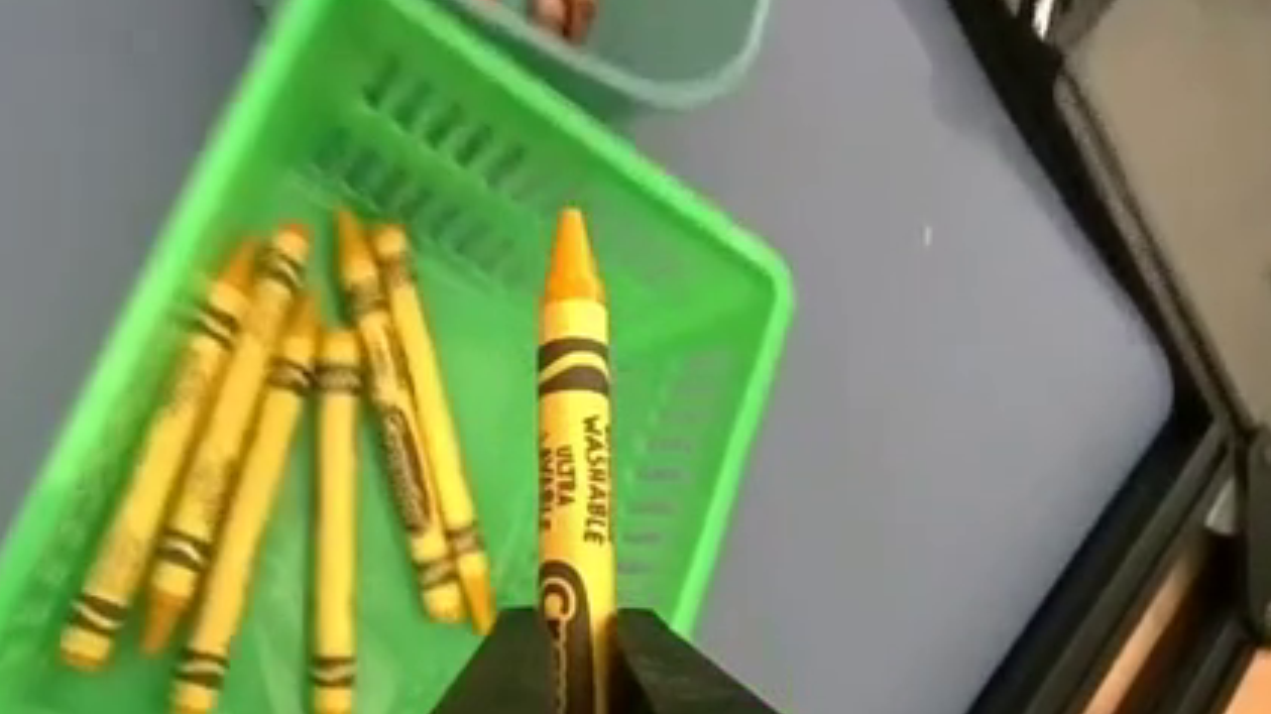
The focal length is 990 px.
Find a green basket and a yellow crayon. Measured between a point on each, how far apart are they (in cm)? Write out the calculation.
Green basket: pixel (385, 122), depth ~ 19.0 cm
Yellow crayon: pixel (104, 603), depth ~ 18.1 cm
Offset across the image ~ 10.5 cm
Depth offset = 19.0 - 18.1 = 0.9 cm
Total distance = sqrt(offset across the image**2 + depth offset**2) = sqrt(10.5**2 + 0.9**2) = 10.5 cm
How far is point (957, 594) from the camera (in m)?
0.297
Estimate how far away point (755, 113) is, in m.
0.276
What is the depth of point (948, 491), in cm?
29.9
